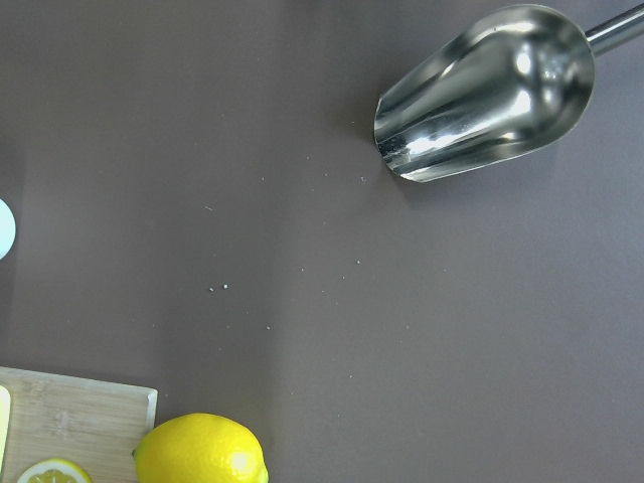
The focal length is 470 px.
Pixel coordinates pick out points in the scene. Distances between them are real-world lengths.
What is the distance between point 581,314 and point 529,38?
8.06 inches

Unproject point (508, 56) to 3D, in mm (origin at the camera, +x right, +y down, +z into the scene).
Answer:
(128, -127, 321)

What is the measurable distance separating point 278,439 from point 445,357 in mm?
142

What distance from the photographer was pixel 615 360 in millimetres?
352

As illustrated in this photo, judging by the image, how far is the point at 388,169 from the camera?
35.4 centimetres

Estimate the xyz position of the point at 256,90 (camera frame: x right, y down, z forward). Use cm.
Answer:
(-5.1, -11.4, 35.4)

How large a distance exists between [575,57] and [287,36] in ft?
0.67

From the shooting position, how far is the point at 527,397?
0.35 meters

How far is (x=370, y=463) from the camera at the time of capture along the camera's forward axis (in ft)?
1.17

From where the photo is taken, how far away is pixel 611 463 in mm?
353

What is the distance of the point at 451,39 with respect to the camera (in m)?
0.35

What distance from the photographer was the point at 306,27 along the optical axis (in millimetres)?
354

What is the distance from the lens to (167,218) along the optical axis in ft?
1.17

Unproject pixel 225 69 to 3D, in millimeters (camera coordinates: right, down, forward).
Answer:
(-74, -130, 354)

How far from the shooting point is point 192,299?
0.35m

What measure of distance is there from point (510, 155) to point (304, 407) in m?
0.24

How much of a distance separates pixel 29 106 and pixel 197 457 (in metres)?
0.29

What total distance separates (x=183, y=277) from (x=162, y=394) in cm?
9.2
